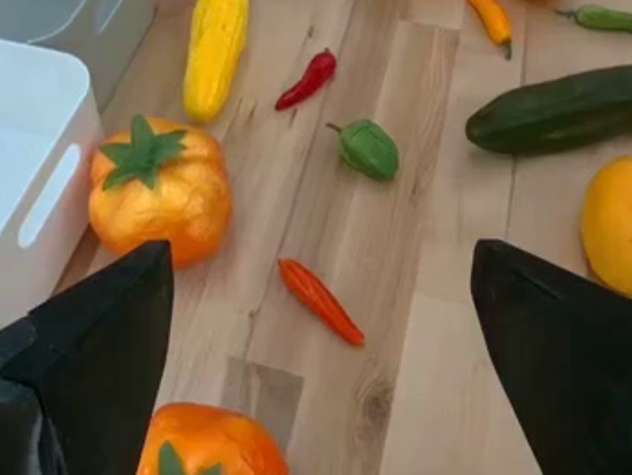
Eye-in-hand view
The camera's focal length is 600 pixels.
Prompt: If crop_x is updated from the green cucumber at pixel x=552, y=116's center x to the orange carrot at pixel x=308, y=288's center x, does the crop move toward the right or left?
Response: Left.

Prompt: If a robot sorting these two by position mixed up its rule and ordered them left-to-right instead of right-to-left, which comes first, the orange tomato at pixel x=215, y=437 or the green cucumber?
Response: The orange tomato.

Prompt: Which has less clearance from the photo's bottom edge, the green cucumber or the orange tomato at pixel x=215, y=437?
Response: The orange tomato.

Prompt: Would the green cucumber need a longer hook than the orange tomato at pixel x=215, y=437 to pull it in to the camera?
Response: Yes.

